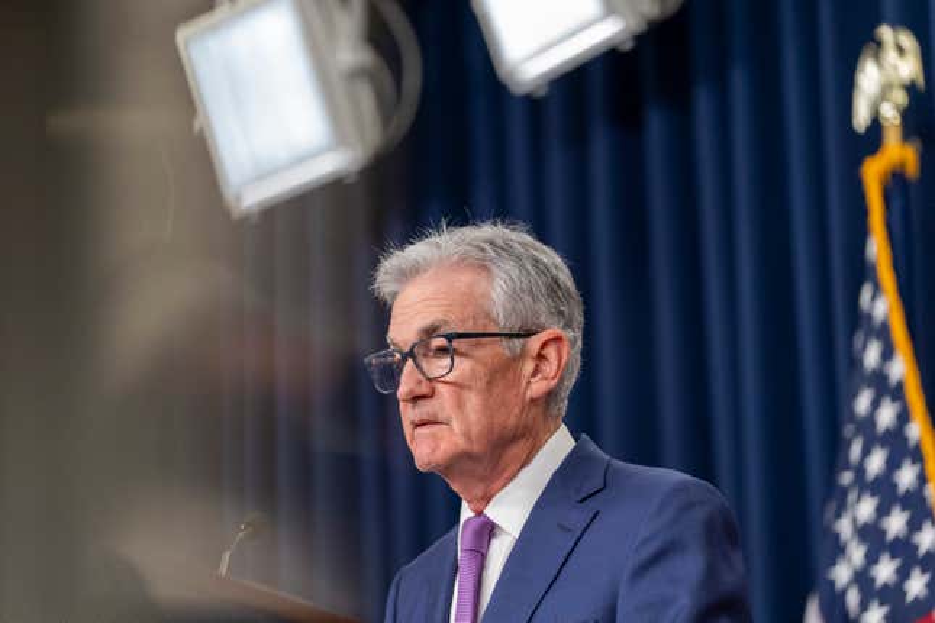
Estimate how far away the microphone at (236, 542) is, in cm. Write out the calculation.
Edge pixels: (260, 513), (217, 572)
Actual size across the view ≈ 13.7 cm
Apparent size = √((260 - 217)² + (572 - 513)²) = 73 px
Focal length ≈ 2950 px
Depth = focal length × actual size / apparent size = 2950 × 13.7 / 73 = 553.6 cm
